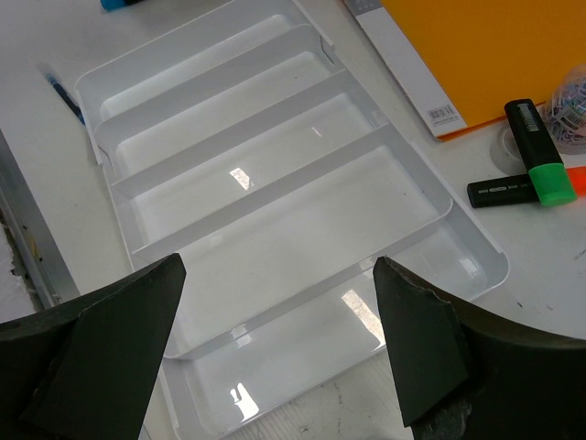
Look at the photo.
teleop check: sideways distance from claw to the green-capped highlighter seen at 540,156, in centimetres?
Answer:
Right by 21.1 centimetres
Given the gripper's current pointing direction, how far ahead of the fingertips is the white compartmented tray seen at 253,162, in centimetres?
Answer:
20.3 centimetres
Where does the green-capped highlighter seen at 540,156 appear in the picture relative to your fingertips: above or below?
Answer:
Above
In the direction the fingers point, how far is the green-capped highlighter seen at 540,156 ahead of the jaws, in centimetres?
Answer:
15.1 centimetres
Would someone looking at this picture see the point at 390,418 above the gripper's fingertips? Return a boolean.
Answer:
False
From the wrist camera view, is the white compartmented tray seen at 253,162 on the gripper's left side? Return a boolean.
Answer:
True
